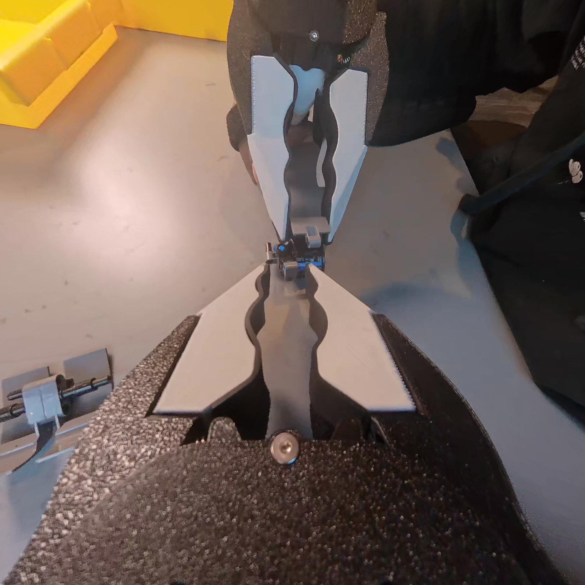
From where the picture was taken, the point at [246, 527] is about 4.1 centimeters away.
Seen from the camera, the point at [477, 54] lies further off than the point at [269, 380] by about 8.5 centimeters.
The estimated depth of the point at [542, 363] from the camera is 16.0 centimeters.
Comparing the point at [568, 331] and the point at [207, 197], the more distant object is the point at [207, 197].
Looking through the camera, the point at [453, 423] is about 6.1 centimeters away.
